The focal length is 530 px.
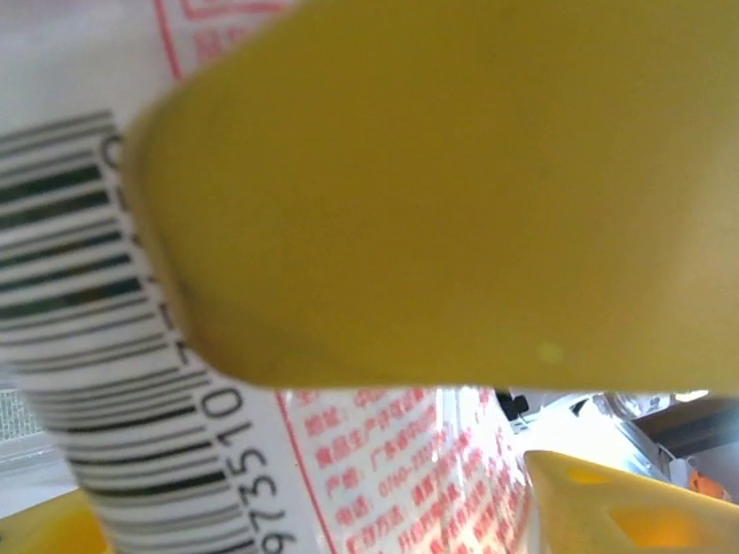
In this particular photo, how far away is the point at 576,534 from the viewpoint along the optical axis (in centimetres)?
6.5

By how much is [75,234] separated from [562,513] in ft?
0.22

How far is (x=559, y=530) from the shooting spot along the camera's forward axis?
0.07 meters

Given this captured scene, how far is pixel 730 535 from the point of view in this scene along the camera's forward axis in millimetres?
61

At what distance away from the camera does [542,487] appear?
0.08m

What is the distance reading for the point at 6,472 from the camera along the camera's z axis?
0.27 m

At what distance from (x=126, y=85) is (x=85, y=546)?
0.212 feet

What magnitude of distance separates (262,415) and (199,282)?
0.01 meters

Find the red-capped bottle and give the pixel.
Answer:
[73, 362]

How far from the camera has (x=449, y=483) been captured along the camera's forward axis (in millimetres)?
67

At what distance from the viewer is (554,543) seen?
7.3cm

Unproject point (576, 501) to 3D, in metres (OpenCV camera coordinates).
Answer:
(0.028, 0.030, 0.070)

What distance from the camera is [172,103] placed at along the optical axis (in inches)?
1.28

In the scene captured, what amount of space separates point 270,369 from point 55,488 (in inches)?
13.94

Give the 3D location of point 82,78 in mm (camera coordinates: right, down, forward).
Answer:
(-18, -12, 33)
